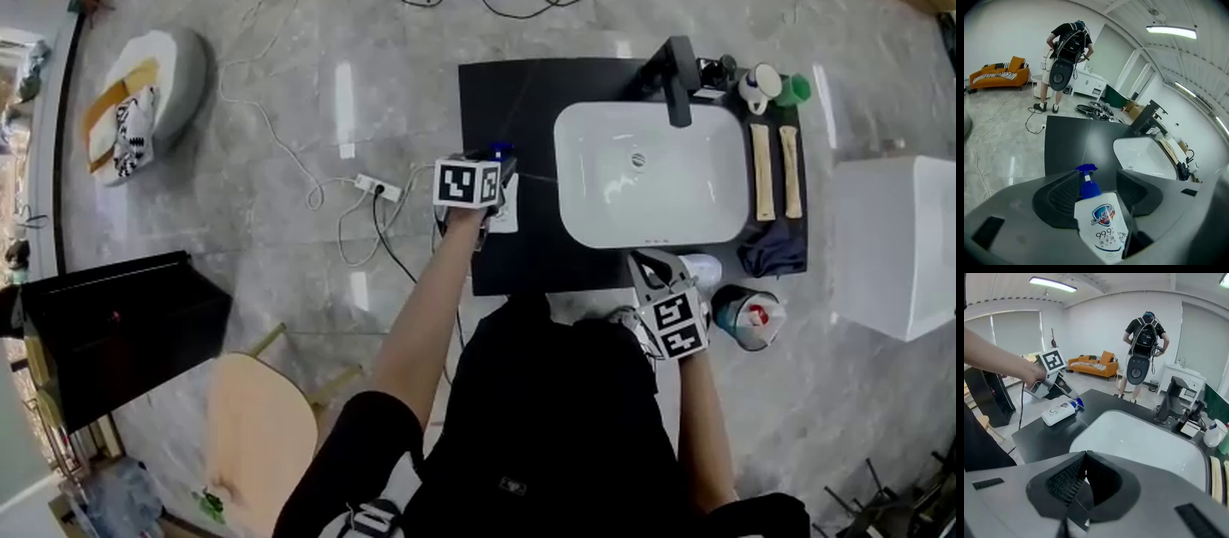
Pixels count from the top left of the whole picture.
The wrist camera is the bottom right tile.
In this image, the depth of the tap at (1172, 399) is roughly 0.27 metres.
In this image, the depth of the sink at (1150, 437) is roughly 0.34 metres.
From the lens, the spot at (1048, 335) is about 2.82 metres away.
